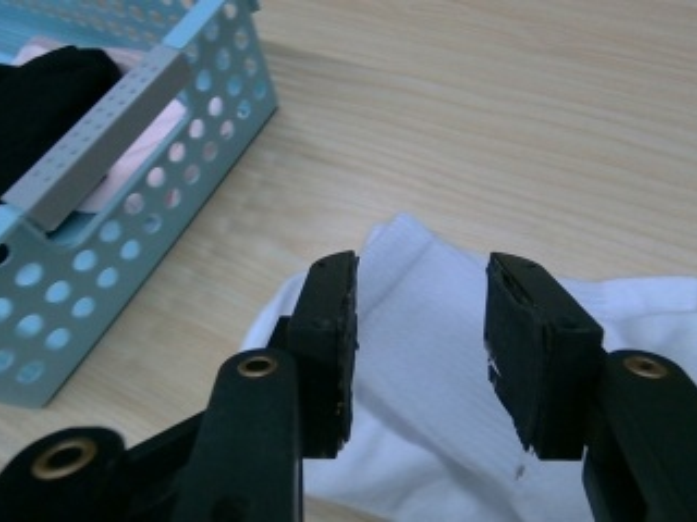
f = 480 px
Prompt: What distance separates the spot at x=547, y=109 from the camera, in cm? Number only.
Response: 24.5

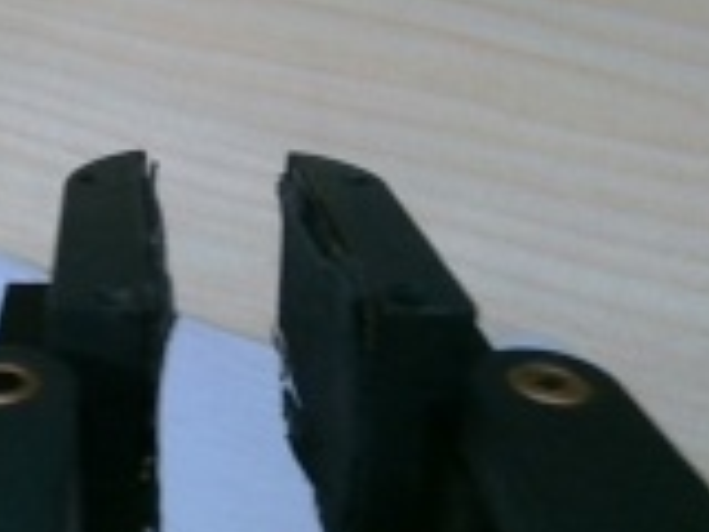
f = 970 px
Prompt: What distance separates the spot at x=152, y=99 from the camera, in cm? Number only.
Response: 24.3

